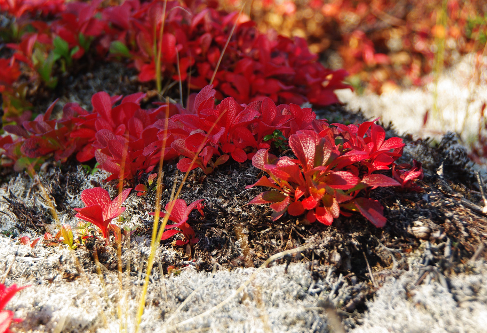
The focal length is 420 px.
As for the dry grass blade near (227, 43) and the red leaf near (305, 147), the farther away is the dry grass blade.
The estimated depth of the surface at (231, 250) from the camera is 296 mm.
The camera's distance to the red leaf cluster near (329, 173) comes out to 278 mm.
